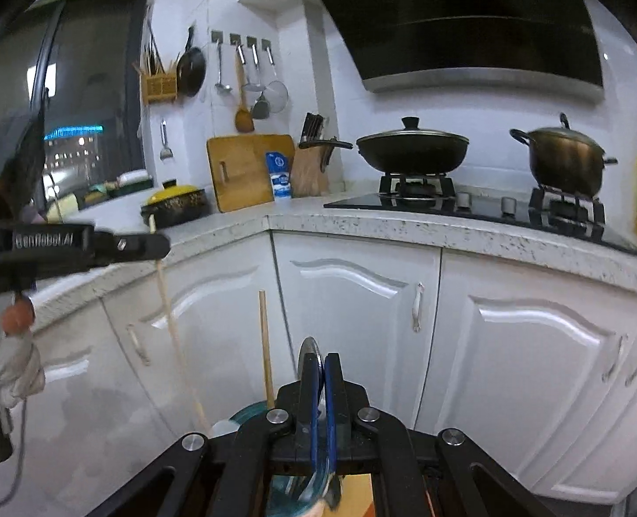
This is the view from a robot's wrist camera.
Quick one: the surface at 503,243 nearer the lens than the surface at 253,498? Write 1 for yes and 0 for no. 0
Quick one: the surface at 222,337 nearer the lens than the surface at 345,220? Write 1 for yes and 0 for no. 0
Quick one: the surface at 530,241 nearer the lens than the surface at 275,423? Write 1 for yes and 0 for no. 0
